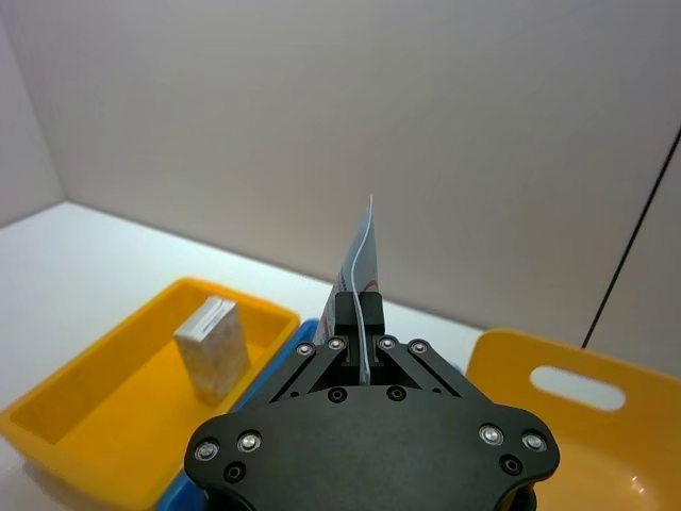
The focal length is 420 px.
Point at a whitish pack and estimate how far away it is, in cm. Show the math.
Position in the image: (216, 342)
Opposite edges: (183, 362), (244, 339)
Apparent size = sqrt((244 - 183)^2 + (362 - 339)^2) = 65 px
Actual size ≈ 6.5 cm
Depth = focal length * actual size / apparent size = 420 * 6.5 / 65 = 42.0 cm
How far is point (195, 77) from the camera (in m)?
0.52
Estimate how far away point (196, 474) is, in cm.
10.1
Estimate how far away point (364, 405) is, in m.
0.12
